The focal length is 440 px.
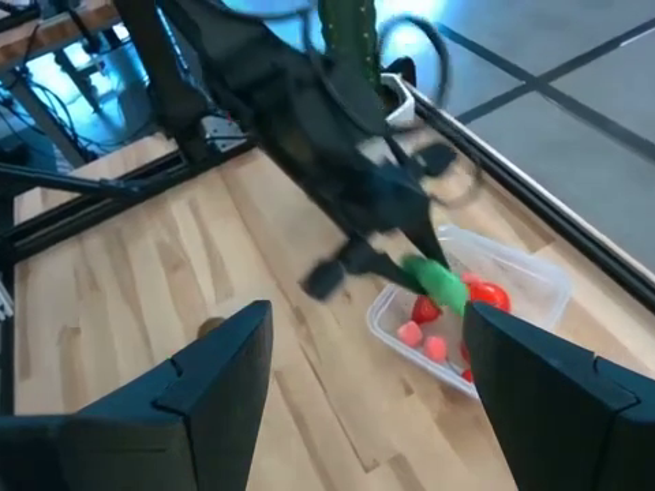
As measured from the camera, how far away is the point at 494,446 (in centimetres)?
43.3

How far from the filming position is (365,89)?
309 millimetres

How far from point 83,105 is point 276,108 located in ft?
8.795

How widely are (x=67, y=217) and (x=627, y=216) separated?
1.713 m

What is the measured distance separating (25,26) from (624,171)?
2187mm

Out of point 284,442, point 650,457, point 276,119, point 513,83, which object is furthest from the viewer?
point 513,83

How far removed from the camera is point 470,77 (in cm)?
223.2

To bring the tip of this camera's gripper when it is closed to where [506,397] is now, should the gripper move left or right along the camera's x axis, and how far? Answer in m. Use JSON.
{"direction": "right", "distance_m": 0.022}

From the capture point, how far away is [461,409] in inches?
18.15

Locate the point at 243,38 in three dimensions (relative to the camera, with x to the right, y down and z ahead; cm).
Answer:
(-6.7, -16.6, 35.6)

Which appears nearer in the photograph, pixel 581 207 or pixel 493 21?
pixel 581 207

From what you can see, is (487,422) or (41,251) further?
(41,251)

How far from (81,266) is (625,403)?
0.788 metres

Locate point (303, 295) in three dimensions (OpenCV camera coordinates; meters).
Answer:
(-0.031, 0.066, 0.594)

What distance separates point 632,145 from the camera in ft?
5.735

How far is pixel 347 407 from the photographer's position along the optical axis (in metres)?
0.489

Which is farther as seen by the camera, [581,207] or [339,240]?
[581,207]

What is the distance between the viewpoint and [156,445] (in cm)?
5.0

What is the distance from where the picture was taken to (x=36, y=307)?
0.682 meters

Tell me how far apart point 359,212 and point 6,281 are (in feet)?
2.170

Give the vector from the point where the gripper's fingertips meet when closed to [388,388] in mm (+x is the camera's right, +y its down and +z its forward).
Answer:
(54, 140, 383)

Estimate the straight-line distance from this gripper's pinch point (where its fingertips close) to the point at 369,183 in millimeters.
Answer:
227

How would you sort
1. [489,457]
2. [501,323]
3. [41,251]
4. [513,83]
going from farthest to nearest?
[513,83] > [41,251] > [489,457] > [501,323]

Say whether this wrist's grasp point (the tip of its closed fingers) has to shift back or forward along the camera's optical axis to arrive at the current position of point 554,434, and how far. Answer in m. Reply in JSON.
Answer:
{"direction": "back", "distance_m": 0.037}

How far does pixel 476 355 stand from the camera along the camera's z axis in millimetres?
99

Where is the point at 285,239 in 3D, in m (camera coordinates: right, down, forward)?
(-0.061, -0.009, 0.661)

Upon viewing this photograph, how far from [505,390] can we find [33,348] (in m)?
0.720
